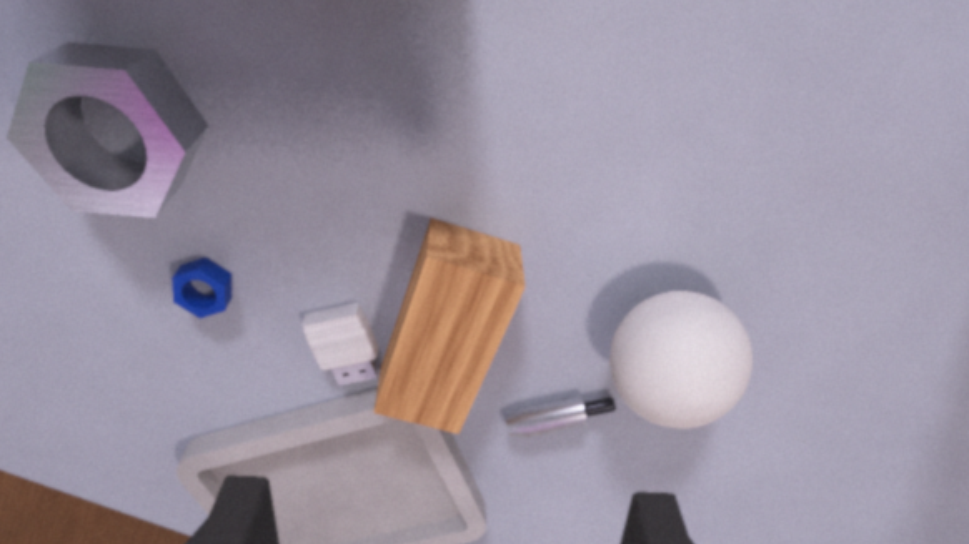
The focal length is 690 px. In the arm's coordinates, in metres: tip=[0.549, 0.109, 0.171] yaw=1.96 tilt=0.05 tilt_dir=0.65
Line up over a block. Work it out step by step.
Block: at (448, 325)
Going straight down, the gripper lands at: (459, 169)
Gap right in the picture ≈ -0.002 m
Gap up in the picture ≈ -0.038 m
Picture right, in the arm's axes = (cos(yaw), sin(yaw)) = (cos(1.96), sin(1.96)) = (-0.379, 0.925)
Picture up, in the arm's axes = (-sin(yaw), cos(yaw)) = (-0.925, -0.379)
Move = gap right × picture right + gap up × picture up = -0.002 × (-0.379, 0.925) + (-0.038) × (-0.925, -0.379) = (0.036, 0.013) m
New position = tip + move = (0.549, 0.109) + (0.036, 0.013) = (0.585, 0.122) m
Distance to move = √(0.036² + 0.013²) = 0.038 m
Lined up already (within 0.02 m)? 0.038 ≥ 0.02, so no
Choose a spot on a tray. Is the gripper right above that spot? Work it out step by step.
Tray: at (345, 484)
Going straight down, the gripper lands at: (459, 169)
Gap right in the picture ≈ -0.041 m
Gap up in the picture ≈ -0.134 m
Picture right, in the arm's axes = (cos(yaw), sin(yaw)) = (cos(1.96), sin(1.96)) = (-0.379, 0.925)
Picture up, in the arm's axes = (-sin(yaw), cos(yaw)) = (-0.925, -0.379)
Move = gap right × picture right + gap up × picture up = -0.041 × (-0.379, 0.925) + (-0.134) × (-0.925, -0.379) = (0.139, 0.013) m
New position = tip + move = (0.549, 0.109) + (0.139, 0.013) = (0.688, 0.122) m
Distance to move = √(0.139² + 0.013²) = 0.140 m
Lined up (within 0.02 m)? 0.140 ≥ 0.02, so no
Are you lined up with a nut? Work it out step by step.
Nut: at (198, 298)
Going straight down, the gripper lands at: (459, 169)
Gap right in the picture ≈ -0.083 m
Gap up in the picture ≈ -0.046 m
Picture right, in the arm's axes = (cos(yaw), sin(yaw)) = (cos(1.96), sin(1.96)) = (-0.379, 0.925)
Picture up, in the arm's axes = (-sin(yaw), cos(yaw)) = (-0.925, -0.379)
Move = gap right × picture right + gap up × picture up = -0.083 × (-0.379, 0.925) + (-0.046) × (-0.925, -0.379) = (0.074, -0.059) m
New position = tip + move = (0.549, 0.109) + (0.074, -0.059) = (0.623, 0.050) m
Distance to move = √(0.074² + (-0.059)²) = 0.095 m
Lined up (within 0.02 m)? 0.095 ≥ 0.02, so no
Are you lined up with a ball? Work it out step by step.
Ball: at (681, 360)
Going straight down, the gripper lands at: (459, 169)
Gap right in the picture ≈ 0.065 m
Gap up in the picture ≈ -0.039 m
Picture right, in the arm's axes = (cos(yaw), sin(yaw)) = (cos(1.96), sin(1.96)) = (-0.379, 0.925)
Picture up, in the arm's axes = (-sin(yaw), cos(yaw)) = (-0.925, -0.379)
Move = gap right × picture right + gap up × picture up = 0.065 × (-0.379, 0.925) + (-0.039) × (-0.925, -0.379) = (0.011, 0.075) m
New position = tip + move = (0.549, 0.109) + (0.011, 0.075) = (0.560, 0.184) m
Distance to move = √(0.011² + 0.075²) = 0.076 m
Lined up (within 0.02 m)? 0.076 ≥ 0.02, so no
